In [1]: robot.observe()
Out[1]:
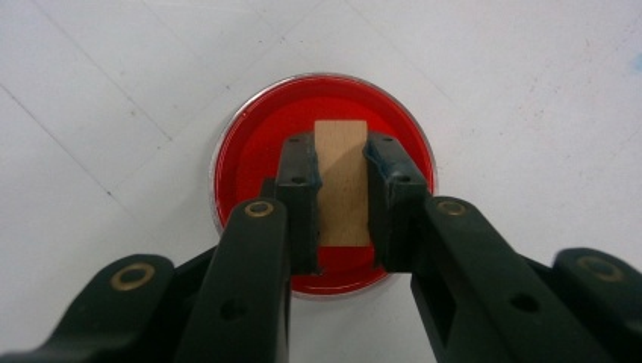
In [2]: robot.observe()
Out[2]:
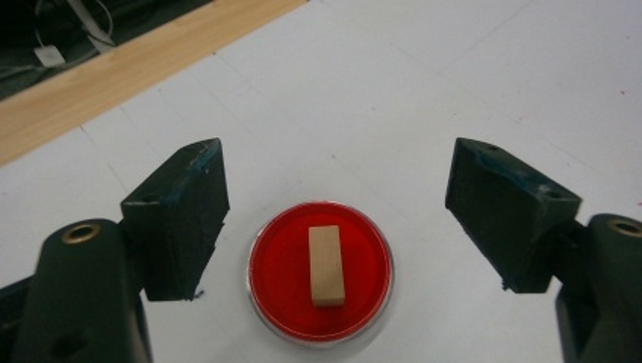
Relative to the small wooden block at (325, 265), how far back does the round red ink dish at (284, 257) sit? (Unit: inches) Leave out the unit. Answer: 1
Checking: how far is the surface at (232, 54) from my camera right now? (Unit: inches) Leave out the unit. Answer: 11
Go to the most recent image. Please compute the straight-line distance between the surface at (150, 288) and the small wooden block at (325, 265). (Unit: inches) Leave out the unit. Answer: 3
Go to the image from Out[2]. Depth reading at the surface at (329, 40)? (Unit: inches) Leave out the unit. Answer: 11
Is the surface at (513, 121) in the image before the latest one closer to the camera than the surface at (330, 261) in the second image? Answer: yes
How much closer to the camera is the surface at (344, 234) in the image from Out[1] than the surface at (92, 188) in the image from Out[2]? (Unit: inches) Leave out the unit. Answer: 5
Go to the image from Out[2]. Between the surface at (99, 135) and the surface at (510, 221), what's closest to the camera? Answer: surface at (510, 221)
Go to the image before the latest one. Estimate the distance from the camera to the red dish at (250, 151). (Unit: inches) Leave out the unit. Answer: 4
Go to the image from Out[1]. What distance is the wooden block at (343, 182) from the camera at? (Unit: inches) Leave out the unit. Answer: 4
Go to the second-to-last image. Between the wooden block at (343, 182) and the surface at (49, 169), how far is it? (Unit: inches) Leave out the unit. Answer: 4
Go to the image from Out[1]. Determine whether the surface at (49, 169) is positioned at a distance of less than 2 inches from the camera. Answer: no
